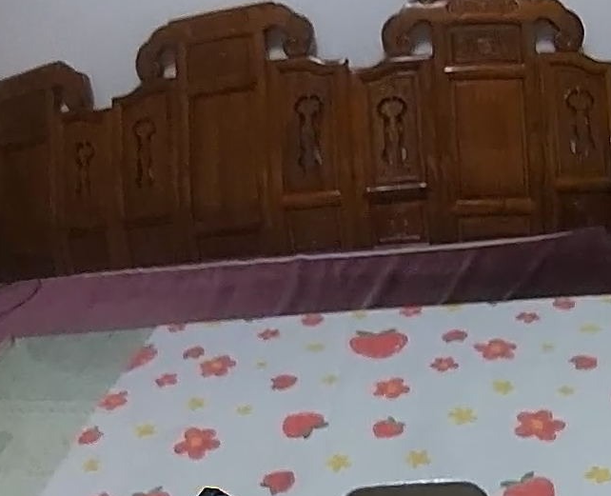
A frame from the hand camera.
**Question:** distance camera the spot at pixel column 504, row 445
**Answer:** 0.55 metres.

**Question:** What distance is the spot at pixel column 88, row 130 from the camera at?
**Answer:** 1.69 metres.

**Question:** Please verify whether the lens is less than 0.69 metres from the spot at pixel column 381, row 305. Answer yes or no.
**Answer:** No.

**Question:** The spot at pixel column 88, row 130 to the spot at pixel column 98, row 44, how far?
**Answer:** 0.26 metres.

